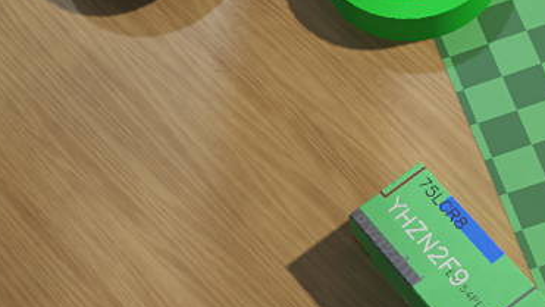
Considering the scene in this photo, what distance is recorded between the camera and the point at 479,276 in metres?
0.60

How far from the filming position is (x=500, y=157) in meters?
0.67

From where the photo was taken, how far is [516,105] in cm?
68.1

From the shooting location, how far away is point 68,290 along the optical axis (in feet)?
2.20
